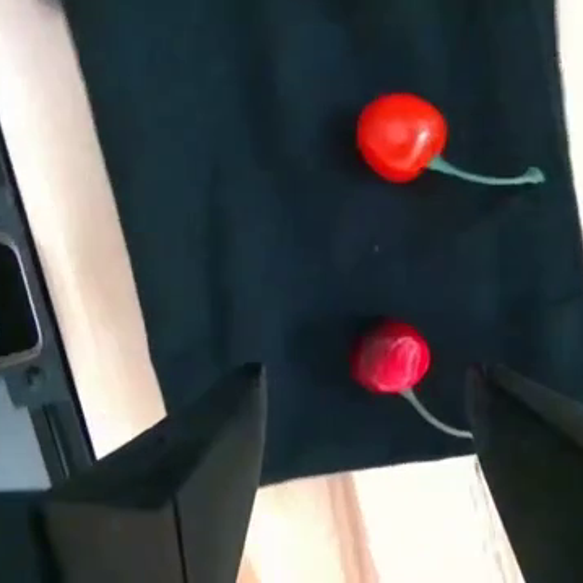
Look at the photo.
**What's the forward offset of the cherry located at (390, 354) from the fingertips along the tool axis? Measure in m.**
0.040 m

**What left/right and up/down correction puts the cloth located at (289, 249) dead ahead of the jaws? Measure in m.**
Left: 0.021 m, up: 0.011 m

**Side offset from my fingertips to the cherry located at (390, 354)? Measure in m.**
Right: 0.008 m

